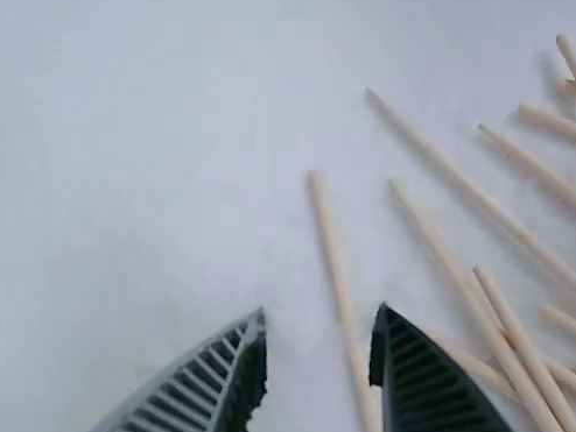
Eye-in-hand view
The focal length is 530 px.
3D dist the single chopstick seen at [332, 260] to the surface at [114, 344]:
8.4 cm
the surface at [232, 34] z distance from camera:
23.6 cm
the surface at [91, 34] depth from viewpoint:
25.0 cm
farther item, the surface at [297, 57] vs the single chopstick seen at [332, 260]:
the surface at [297, 57]
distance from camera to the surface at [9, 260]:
21.0 cm
